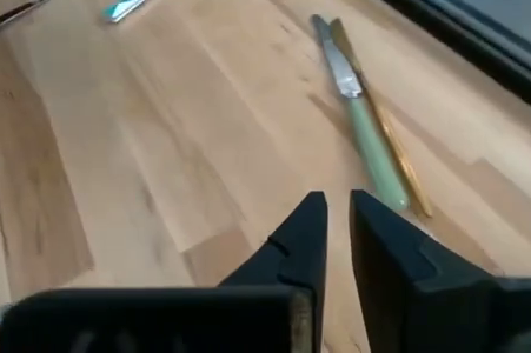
If this photo were rotated a quarter turn anticlockwise, which part would the teal-and-white handle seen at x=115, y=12 end up in, top or bottom?
A: top
B: bottom
B
From the camera's own point of view, is the teal-and-white handle toward its right or left?
A: left
B: right
A
